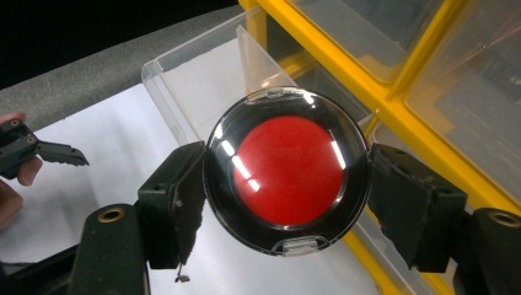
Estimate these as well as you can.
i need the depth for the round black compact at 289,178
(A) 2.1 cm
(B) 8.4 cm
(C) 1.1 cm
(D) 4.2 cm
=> B
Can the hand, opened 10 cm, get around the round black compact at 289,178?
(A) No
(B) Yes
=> B
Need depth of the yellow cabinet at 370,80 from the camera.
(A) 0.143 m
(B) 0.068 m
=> A
